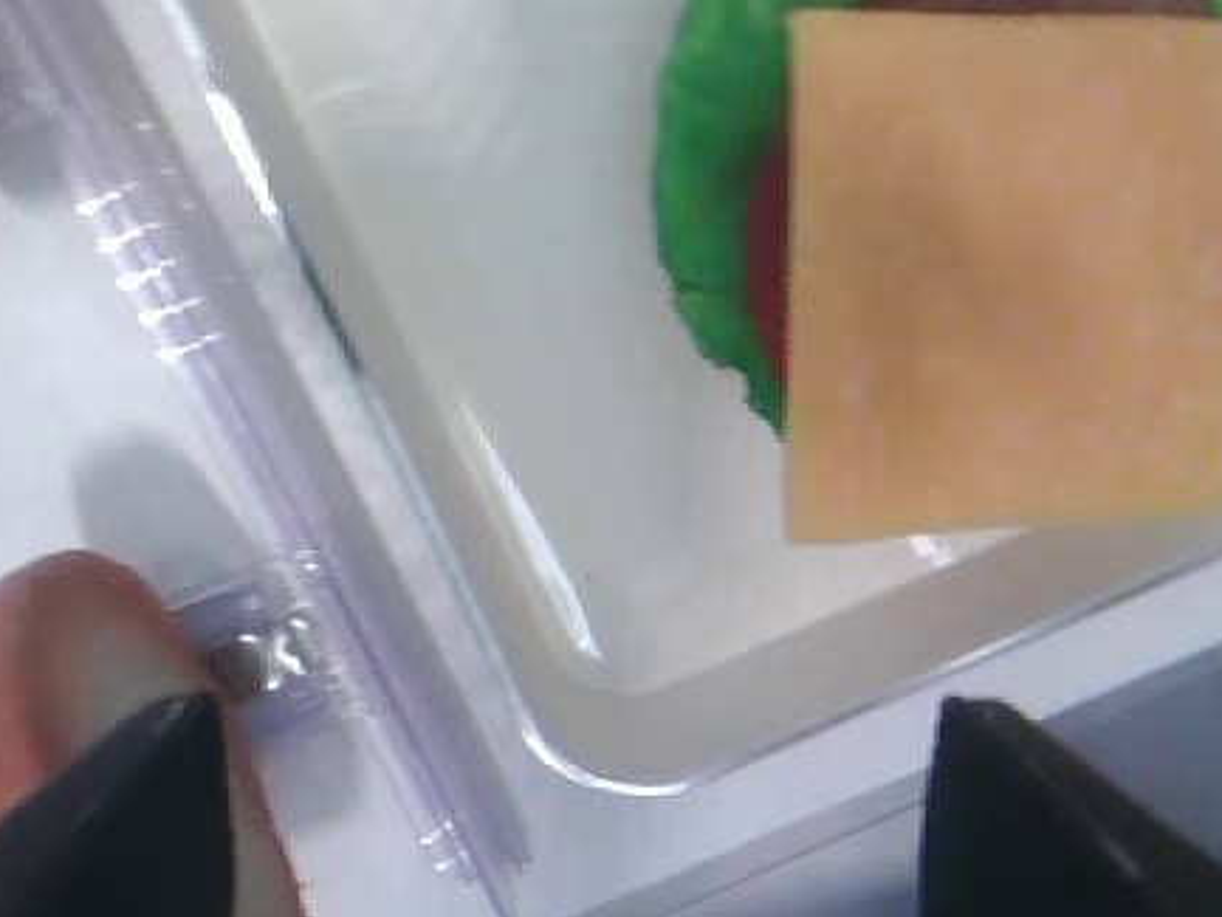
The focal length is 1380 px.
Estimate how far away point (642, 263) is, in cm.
27.3
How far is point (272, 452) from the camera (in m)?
0.272
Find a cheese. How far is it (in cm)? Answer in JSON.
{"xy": [1039, 204], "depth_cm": 22.6}
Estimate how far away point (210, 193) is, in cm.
25.5
